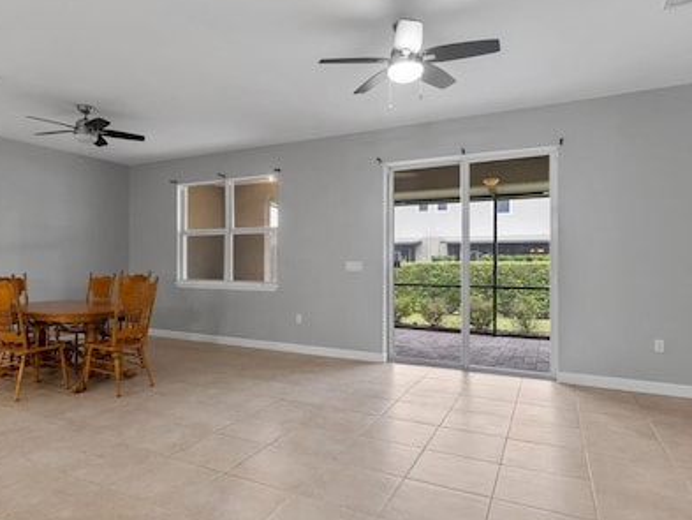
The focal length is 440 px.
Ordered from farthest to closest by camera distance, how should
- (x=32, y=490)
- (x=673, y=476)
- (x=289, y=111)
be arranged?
(x=289, y=111) → (x=673, y=476) → (x=32, y=490)

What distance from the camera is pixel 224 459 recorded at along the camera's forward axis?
2.58 meters

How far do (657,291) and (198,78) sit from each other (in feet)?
14.9

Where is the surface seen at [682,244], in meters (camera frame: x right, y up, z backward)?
(2.93, 0.14, -4.28)

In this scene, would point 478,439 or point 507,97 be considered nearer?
point 478,439

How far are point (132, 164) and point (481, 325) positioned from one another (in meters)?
5.83

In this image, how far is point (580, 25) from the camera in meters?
3.12

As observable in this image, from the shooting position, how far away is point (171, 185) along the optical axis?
6.70 metres

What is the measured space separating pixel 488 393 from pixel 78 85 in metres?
4.63

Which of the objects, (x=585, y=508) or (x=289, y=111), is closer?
(x=585, y=508)

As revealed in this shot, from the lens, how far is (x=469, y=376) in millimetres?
4711

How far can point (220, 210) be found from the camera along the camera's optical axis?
21.4ft

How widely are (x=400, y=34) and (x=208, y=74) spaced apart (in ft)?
5.71

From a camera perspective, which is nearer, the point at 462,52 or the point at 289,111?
the point at 462,52

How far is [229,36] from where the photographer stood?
118 inches

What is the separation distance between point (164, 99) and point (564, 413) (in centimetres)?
449

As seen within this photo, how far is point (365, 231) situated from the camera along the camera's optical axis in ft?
17.8

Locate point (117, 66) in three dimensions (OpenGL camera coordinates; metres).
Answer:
(-1.87, 1.57, -3.38)

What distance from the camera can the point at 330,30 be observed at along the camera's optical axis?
117 inches

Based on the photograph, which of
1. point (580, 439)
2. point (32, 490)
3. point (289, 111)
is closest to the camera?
point (32, 490)

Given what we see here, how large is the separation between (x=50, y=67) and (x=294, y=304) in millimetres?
3684

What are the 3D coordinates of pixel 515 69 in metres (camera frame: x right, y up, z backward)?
(1.34, 1.55, -3.78)

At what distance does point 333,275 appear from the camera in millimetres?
5595
